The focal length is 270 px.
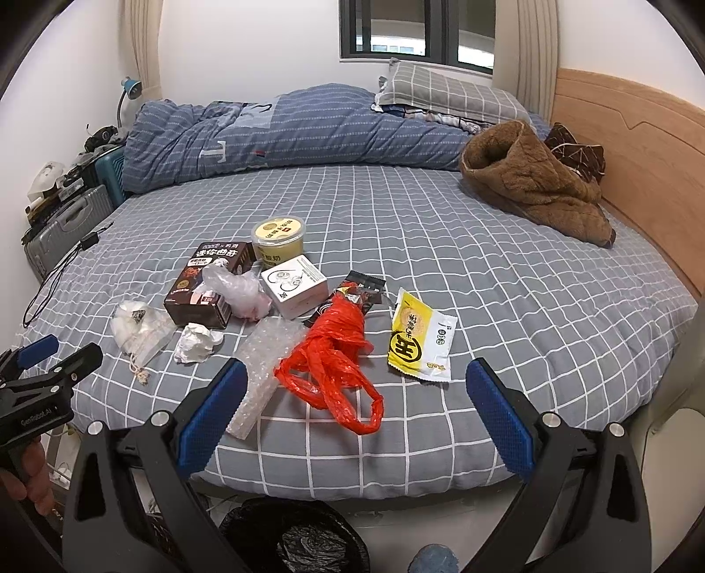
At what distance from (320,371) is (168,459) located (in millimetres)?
163

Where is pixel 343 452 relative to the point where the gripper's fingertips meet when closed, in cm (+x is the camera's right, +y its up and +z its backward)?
(-1.6, -11.9, -9.2)

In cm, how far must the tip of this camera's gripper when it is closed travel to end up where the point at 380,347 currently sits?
18.4

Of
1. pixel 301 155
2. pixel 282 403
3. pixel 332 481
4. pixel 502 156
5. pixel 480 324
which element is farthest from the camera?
pixel 301 155

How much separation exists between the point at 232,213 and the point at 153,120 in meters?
0.68

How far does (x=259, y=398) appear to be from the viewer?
23.3cm

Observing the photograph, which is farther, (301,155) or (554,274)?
(301,155)

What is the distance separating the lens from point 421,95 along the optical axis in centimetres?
81.9

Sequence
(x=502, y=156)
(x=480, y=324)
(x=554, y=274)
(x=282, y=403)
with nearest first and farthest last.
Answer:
(x=282, y=403) < (x=480, y=324) < (x=554, y=274) < (x=502, y=156)

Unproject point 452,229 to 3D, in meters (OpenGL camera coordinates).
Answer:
(0.195, 0.120, -0.534)

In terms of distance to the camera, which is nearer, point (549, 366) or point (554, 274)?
point (549, 366)

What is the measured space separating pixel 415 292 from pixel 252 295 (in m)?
0.22

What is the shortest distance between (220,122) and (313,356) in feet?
3.53

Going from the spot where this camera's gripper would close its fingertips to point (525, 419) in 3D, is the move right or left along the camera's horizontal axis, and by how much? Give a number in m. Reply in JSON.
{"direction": "right", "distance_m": 0.052}

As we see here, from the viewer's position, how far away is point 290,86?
0.99 m

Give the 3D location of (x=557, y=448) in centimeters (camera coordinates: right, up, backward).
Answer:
(5.5, -4.5, -5.0)

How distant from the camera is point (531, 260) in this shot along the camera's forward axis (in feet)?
1.44

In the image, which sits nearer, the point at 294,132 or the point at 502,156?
the point at 502,156

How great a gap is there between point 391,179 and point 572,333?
26.94 inches

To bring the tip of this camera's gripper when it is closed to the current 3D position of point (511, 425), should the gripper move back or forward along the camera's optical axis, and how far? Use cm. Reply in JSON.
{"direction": "back", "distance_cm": 6.0}

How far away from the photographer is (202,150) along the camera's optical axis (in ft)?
2.72

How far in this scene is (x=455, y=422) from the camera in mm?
242

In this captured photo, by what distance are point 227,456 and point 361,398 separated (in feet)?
0.51

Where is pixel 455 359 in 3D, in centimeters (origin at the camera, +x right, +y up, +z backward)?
(11.5, -8.5, -30.1)

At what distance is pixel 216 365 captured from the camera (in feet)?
0.93

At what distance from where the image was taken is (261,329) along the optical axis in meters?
0.28

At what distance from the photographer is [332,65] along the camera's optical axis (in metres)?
0.96
